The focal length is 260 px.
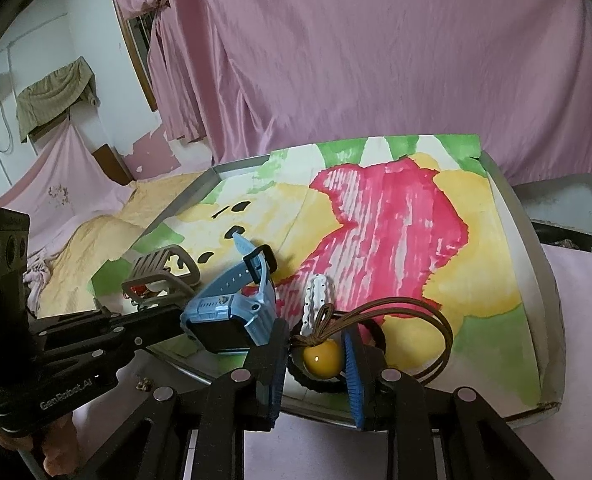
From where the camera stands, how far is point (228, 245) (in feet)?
0.780

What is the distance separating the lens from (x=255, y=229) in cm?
24.5

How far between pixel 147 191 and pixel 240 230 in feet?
5.932

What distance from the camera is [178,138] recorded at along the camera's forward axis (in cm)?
142.8

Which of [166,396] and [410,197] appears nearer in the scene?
[166,396]

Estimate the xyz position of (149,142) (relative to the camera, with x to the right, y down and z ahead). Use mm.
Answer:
(-1125, -764, 1642)

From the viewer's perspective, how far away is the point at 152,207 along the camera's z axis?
4.588 ft

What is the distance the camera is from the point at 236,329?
0.414ft

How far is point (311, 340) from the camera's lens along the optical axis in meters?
0.107

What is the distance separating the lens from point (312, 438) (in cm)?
9.9

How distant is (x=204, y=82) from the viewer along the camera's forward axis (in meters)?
0.831

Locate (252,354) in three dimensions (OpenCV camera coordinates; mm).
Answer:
(-17, 43, 89)

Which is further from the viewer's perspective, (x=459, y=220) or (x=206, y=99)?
(x=206, y=99)

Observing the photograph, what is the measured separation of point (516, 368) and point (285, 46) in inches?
37.56

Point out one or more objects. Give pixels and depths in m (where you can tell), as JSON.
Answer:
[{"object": "white clip", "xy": [318, 301], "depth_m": 0.151}, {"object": "pink curtain", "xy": [393, 63], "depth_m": 0.614}, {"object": "yellow bead", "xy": [320, 357], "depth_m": 0.101}, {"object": "tray", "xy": [531, 247], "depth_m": 0.108}, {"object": "black ring", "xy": [377, 334]}, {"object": "brown cord", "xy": [414, 313]}]

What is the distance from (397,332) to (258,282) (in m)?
0.098

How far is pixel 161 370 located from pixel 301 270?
131 mm

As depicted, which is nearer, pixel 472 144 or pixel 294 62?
pixel 472 144
